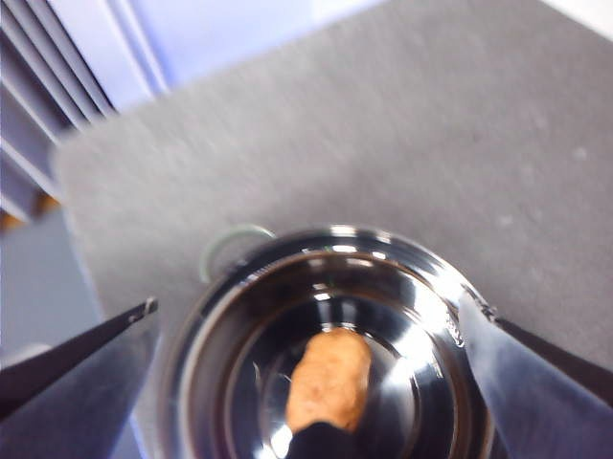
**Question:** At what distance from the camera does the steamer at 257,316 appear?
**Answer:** The steamer at 257,316 sits about 0.369 meters away.

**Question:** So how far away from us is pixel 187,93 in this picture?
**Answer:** Looks like 0.654 meters.

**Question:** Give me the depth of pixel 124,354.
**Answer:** The depth is 0.105 meters.

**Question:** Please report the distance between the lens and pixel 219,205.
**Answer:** Looks like 0.538 meters.

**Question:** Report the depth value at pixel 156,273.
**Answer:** Somewhere near 0.495 meters.

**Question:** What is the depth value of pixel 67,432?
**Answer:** 0.086 meters.

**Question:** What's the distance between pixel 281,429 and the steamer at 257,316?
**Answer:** Roughly 0.100 meters in a straight line.

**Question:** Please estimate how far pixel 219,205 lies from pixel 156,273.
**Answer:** Best guess: 0.111 meters.

